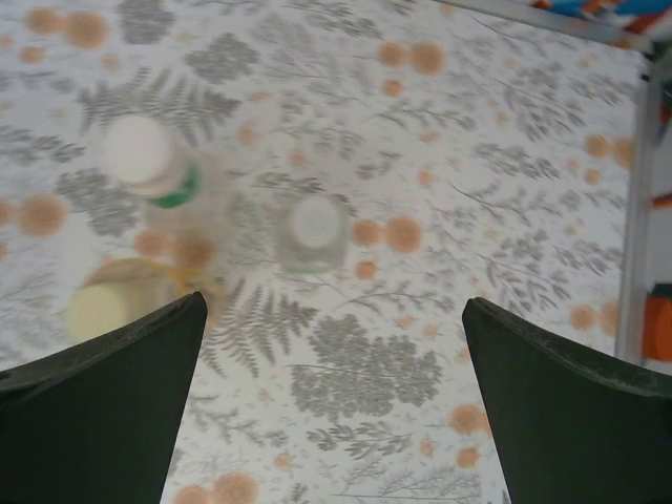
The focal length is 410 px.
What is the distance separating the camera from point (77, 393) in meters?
0.076

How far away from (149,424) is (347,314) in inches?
12.74

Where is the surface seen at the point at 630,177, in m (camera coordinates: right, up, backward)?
(0.346, 0.086, -0.483)

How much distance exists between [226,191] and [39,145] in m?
0.186

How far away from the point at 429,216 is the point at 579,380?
14.78 inches

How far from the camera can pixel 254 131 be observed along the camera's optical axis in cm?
43.0

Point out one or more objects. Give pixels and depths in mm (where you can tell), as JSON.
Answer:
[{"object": "short green-tinted plastic bottle", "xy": [313, 261]}, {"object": "pale round cap", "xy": [316, 223], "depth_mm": 270}]

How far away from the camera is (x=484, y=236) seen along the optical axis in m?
0.451

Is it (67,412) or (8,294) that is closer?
(67,412)

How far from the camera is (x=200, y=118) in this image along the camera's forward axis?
1.392 feet

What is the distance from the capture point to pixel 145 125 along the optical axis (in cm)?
21.7

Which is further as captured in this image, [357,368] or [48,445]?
[357,368]

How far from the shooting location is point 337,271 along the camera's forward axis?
1.399 feet

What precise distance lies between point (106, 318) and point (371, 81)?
14.43 inches

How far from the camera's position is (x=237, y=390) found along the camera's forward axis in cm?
40.3

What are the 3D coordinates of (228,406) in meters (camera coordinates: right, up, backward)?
(-0.107, -0.152, -0.401)

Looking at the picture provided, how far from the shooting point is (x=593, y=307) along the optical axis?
45.9cm

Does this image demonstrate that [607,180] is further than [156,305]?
Yes
